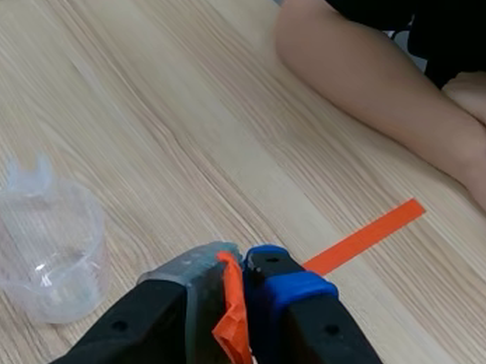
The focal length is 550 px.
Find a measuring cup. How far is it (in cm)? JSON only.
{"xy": [37, 235], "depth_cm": 45.8}
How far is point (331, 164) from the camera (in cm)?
55.3
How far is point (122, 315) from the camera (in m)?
0.09
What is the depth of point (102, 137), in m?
0.55
